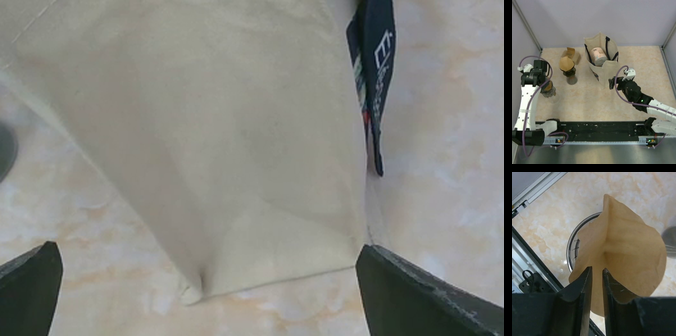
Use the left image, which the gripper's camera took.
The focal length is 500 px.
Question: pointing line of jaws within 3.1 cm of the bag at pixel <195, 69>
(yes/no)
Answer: Yes

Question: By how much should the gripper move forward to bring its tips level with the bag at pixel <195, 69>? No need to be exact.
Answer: 11 cm

